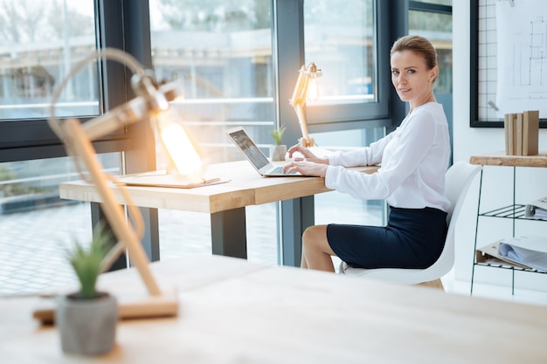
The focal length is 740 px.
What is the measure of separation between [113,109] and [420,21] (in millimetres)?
2533

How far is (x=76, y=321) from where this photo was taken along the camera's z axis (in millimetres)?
1094

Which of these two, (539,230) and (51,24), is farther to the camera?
(539,230)

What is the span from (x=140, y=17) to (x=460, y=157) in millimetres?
2049

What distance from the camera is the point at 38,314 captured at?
1.27 m

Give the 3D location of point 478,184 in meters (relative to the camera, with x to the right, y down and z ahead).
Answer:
(1.17, 0.02, 4.27)

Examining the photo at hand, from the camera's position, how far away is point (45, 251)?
3.16 metres

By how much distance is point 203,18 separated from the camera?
3.77 meters

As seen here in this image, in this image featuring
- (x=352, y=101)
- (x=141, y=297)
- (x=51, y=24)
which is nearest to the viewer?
(x=141, y=297)

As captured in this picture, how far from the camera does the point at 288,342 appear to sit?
1153 mm

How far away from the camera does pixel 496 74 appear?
414 centimetres

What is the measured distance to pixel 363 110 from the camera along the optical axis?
474 centimetres

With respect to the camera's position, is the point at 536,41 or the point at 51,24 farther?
the point at 536,41

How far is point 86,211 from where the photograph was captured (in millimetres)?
3330

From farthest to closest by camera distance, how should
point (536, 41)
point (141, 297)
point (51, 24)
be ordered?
1. point (536, 41)
2. point (51, 24)
3. point (141, 297)

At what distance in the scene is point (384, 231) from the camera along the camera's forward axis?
9.43ft

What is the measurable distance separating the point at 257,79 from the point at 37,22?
1382 millimetres

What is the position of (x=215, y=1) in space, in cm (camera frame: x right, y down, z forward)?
(-30, -93, 383)

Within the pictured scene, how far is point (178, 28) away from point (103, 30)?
1.59 ft

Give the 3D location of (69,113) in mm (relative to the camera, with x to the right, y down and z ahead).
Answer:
(-876, -296, 3197)

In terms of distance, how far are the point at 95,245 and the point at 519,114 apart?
2.62 metres

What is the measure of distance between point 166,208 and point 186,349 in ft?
5.04
